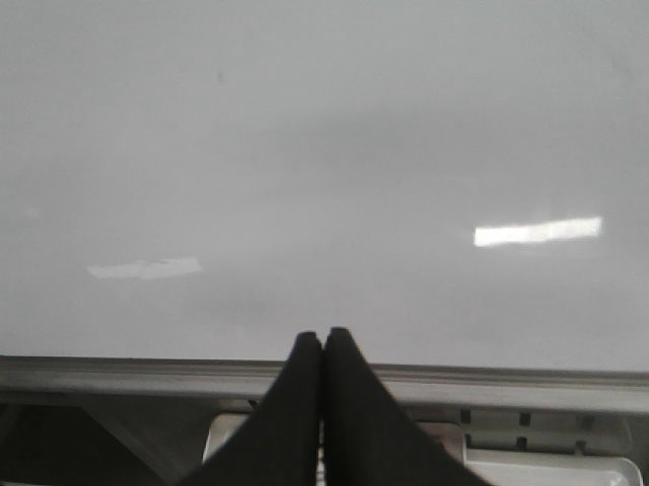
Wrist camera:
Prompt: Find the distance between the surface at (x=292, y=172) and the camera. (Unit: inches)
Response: Close to 10.1 in.

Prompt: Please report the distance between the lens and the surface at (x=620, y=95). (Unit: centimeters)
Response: It's about 21.9 cm away.

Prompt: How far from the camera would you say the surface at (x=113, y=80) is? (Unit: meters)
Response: Close to 0.275 m.

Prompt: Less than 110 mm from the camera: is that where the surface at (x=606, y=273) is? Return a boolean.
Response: False

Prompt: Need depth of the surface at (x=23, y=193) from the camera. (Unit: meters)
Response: That's 0.294 m.

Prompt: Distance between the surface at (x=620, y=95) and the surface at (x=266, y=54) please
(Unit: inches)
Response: approx 6.5 in

